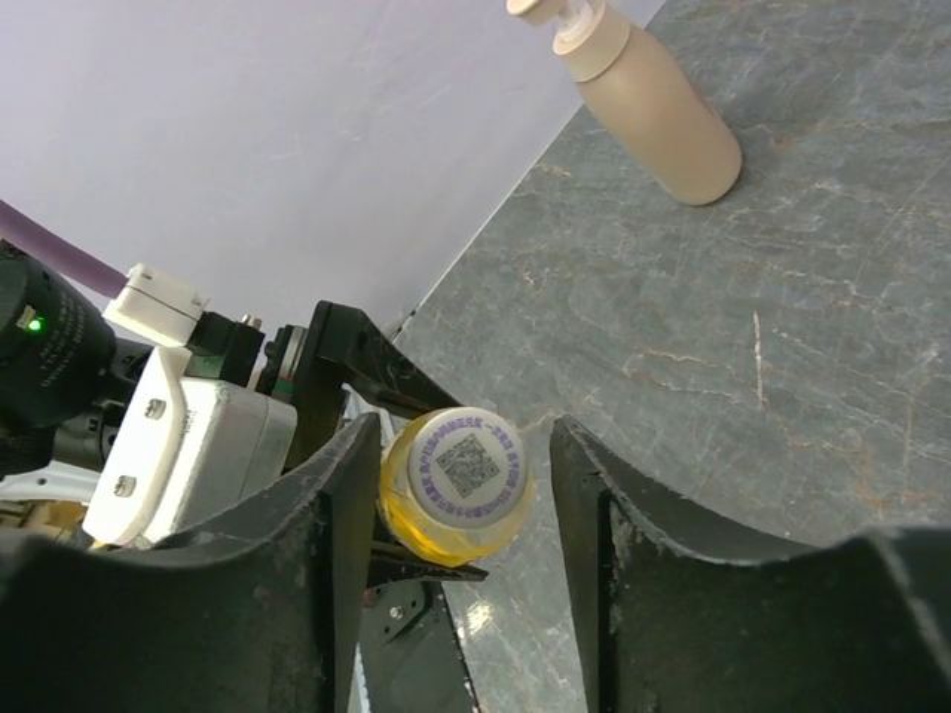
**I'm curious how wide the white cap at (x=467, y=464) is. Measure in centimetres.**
Looks like 3.0 centimetres.

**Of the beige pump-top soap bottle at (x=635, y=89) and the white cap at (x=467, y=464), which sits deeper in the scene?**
I think the beige pump-top soap bottle.

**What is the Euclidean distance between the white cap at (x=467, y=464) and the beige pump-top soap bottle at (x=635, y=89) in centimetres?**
I'd say 32.5 centimetres.

